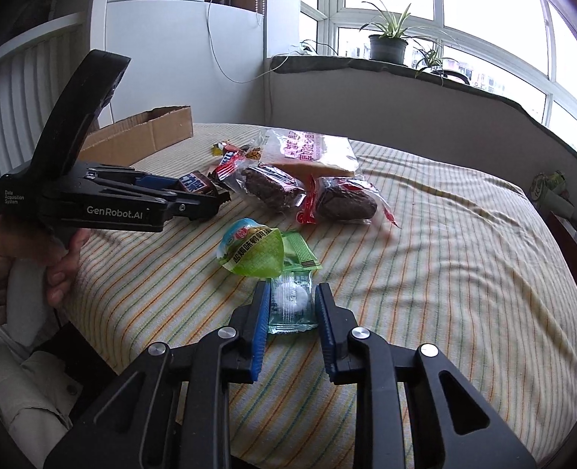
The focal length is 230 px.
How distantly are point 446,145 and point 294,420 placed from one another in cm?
81.1

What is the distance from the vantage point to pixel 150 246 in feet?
0.511

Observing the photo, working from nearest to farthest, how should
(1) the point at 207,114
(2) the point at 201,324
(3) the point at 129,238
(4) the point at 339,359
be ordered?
(4) the point at 339,359 < (2) the point at 201,324 < (3) the point at 129,238 < (1) the point at 207,114

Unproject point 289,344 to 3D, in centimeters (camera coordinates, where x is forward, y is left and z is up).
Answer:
(10.4, 0.0, -5.4)

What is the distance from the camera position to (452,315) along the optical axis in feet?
0.355

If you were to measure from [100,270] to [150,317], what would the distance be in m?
0.072

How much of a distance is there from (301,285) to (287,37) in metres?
1.086

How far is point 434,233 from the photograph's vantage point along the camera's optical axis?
0.171 meters

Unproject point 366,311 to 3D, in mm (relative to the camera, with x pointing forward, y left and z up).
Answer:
(117, -43, -43)

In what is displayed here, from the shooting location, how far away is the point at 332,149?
223 millimetres

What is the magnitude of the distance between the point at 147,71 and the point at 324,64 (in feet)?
1.844

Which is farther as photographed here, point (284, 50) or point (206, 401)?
point (284, 50)

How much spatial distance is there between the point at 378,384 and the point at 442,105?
789 millimetres

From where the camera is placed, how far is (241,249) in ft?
0.437

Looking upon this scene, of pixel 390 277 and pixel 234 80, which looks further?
pixel 234 80

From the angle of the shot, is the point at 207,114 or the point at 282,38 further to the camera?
the point at 282,38

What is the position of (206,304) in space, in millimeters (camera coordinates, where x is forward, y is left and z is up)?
(122, 47, -40)

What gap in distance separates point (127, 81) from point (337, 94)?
644mm

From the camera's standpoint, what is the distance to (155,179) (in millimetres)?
185

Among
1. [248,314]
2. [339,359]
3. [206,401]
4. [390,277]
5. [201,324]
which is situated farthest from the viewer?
[390,277]

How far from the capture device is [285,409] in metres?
0.079

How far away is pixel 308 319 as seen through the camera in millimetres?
111

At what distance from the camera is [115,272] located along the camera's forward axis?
5.21 inches
